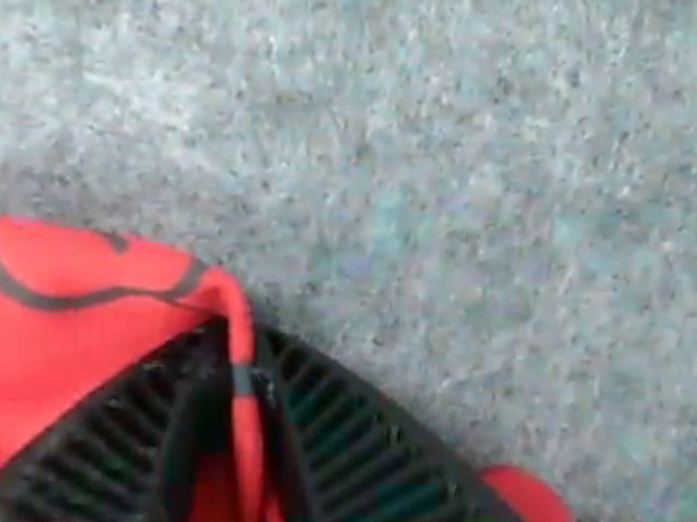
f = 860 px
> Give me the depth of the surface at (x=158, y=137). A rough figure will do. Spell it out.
thirteen centimetres
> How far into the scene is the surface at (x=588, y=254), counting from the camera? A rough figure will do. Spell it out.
fourteen centimetres
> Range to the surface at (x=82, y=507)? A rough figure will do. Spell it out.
nine centimetres
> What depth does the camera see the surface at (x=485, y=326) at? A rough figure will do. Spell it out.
fourteen centimetres
